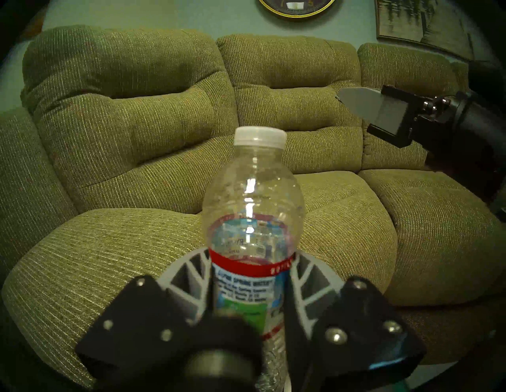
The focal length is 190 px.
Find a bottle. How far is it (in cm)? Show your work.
Pixel: (253, 210)
Endpoints: (209, 253), (291, 262)
Span in pixels = √((291 − 209)² + (262 − 253)²) = 82 px
True span ≈ 4.2 cm
Distance = focal length × true span ÷ span in pixels = 190 × 4.2 ÷ 82 = 9.7 cm
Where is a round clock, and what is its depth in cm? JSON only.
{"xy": [303, 8], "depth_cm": 102.6}
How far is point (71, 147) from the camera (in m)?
0.38
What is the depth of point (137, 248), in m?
0.24
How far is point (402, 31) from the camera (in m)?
0.92
